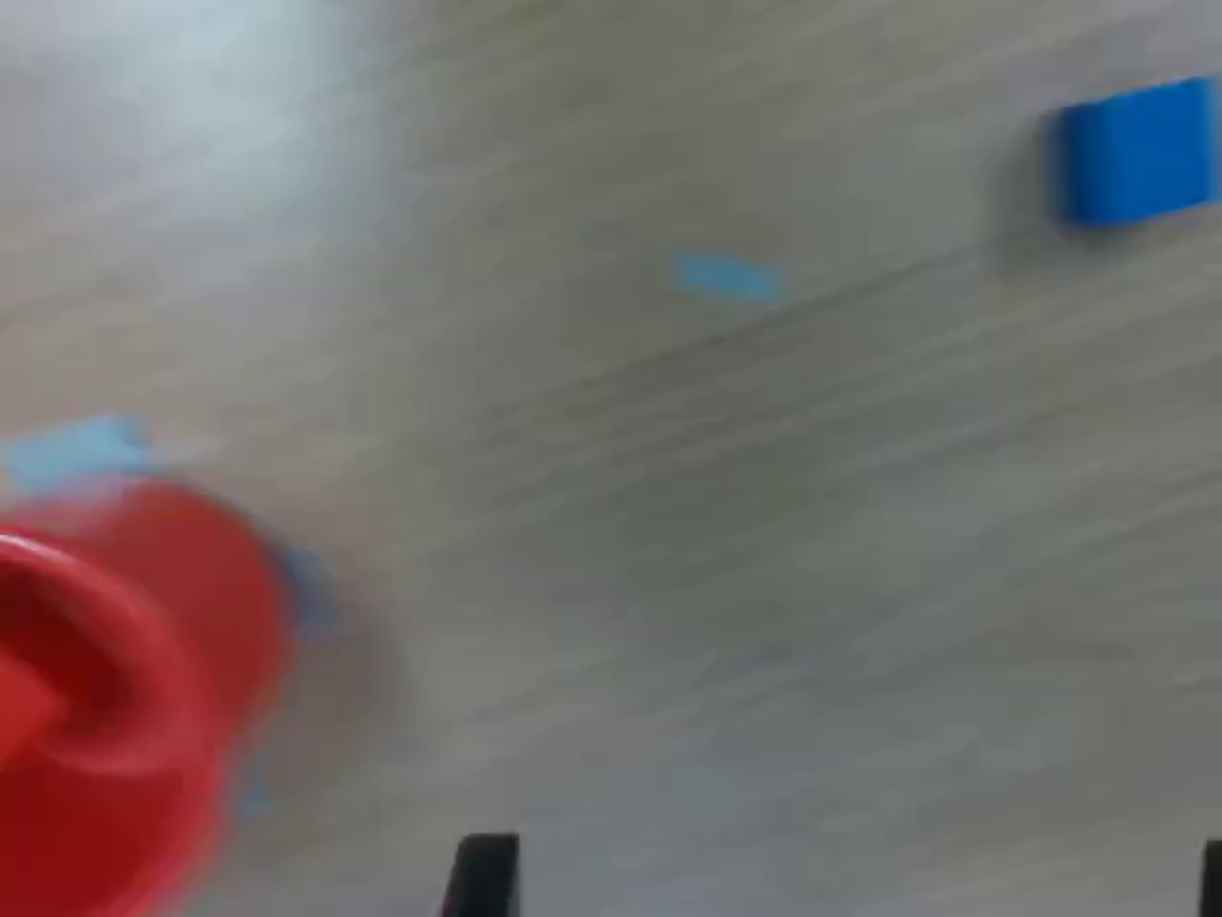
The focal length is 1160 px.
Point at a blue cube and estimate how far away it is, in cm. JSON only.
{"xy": [1138, 148], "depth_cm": 24.2}
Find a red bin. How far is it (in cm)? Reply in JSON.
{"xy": [142, 593], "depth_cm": 21.5}
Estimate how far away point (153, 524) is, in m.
0.248
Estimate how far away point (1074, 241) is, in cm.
27.2
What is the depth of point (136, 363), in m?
0.279
